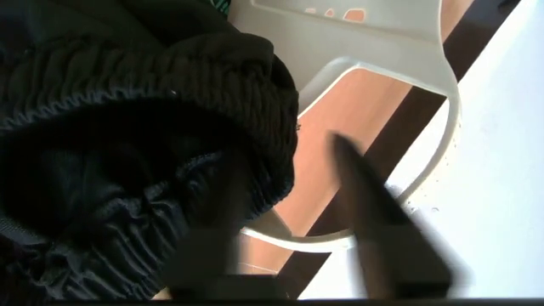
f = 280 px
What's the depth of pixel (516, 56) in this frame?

0.496 m

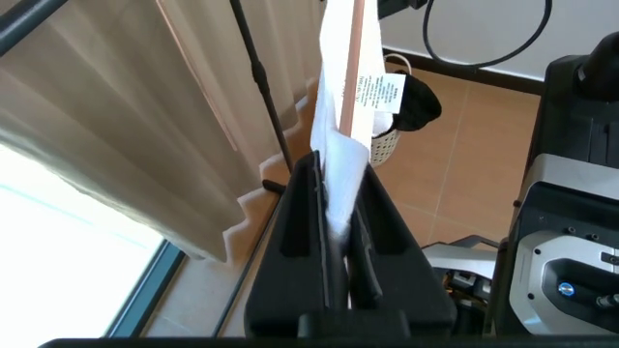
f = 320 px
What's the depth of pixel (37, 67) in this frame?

0.498 m

